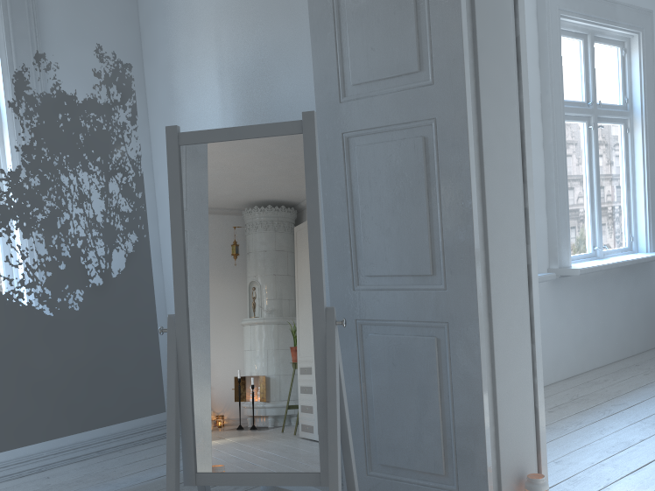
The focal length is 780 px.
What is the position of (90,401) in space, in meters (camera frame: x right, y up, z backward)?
(-1.10, -0.73, -3.60)

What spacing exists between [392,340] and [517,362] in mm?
467

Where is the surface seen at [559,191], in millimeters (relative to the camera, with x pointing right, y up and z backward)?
(1487, 346, -4966)

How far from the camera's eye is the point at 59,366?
11.5 ft

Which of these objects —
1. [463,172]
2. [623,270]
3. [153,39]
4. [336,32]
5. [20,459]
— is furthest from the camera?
[623,270]

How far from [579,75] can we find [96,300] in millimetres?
3614

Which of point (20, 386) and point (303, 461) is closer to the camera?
point (303, 461)

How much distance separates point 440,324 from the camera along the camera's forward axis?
9.07ft

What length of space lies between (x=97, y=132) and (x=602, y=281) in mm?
3553

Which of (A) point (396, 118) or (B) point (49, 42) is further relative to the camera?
(B) point (49, 42)

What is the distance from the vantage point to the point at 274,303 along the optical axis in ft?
7.84

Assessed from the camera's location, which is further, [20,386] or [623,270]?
[623,270]

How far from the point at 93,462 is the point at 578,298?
3250 millimetres

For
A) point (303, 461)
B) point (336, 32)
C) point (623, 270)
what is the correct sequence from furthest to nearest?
point (623, 270) → point (336, 32) → point (303, 461)

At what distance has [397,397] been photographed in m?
2.91

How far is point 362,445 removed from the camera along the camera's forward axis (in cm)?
303

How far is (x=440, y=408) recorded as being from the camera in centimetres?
280

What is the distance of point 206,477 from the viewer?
2410 millimetres

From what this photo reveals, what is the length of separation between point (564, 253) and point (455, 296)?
8.26ft

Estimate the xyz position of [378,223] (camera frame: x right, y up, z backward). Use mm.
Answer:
(192, 81, -2909)

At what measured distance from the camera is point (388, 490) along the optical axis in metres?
2.97

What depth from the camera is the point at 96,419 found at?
3.62 metres

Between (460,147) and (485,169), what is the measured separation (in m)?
0.13
